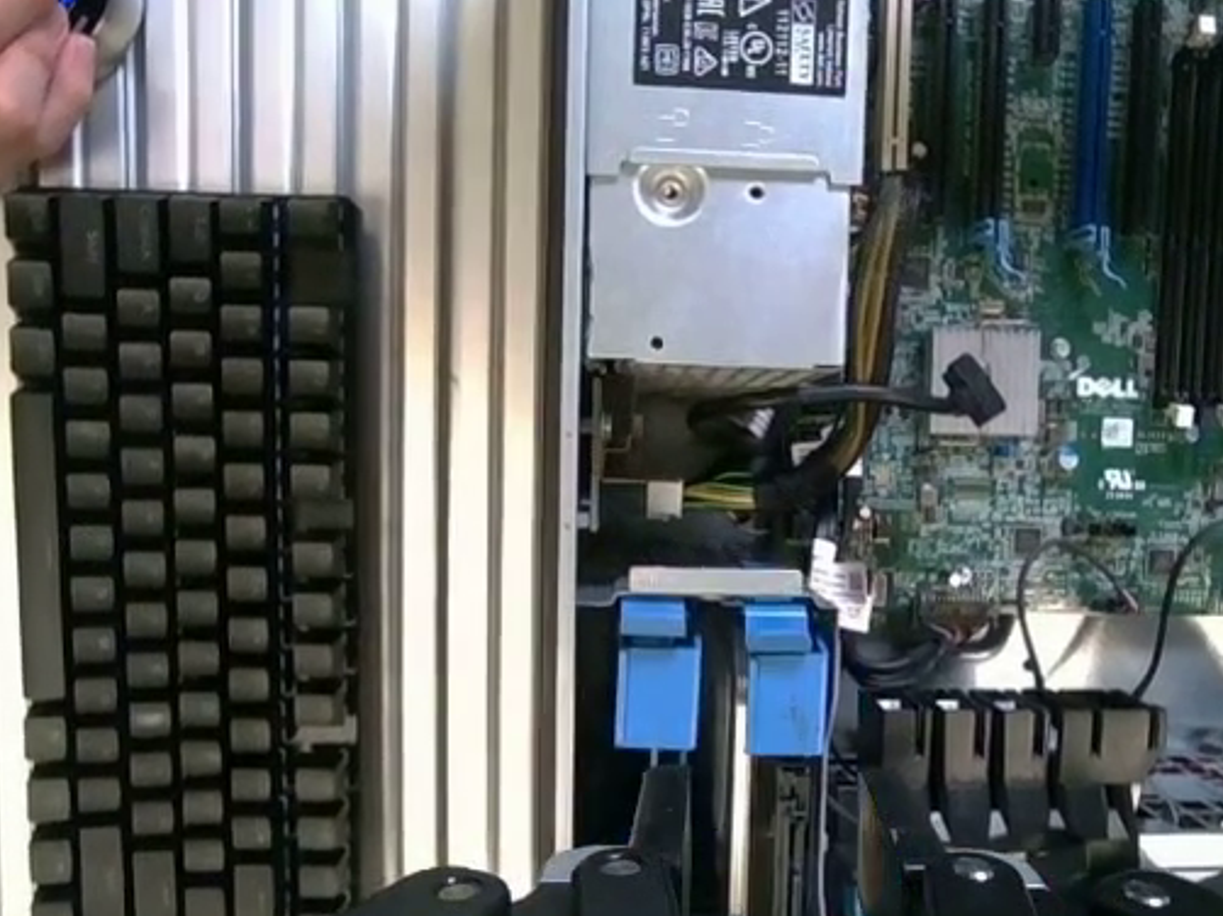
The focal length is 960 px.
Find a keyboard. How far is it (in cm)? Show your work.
Pixel: (179, 342)
Edges: (24, 632), (357, 622)
Apparent span = √((357 − 24)² + (632 − 622)²) = 333 px
Physical span ≈ 12.0 cm
Depth = focal length × physical span ÷ apparent span = 960 × 12.0 ÷ 333 = 34.6 cm
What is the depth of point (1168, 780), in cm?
37.2
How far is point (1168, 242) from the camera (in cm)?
38.4
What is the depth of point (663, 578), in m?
0.245
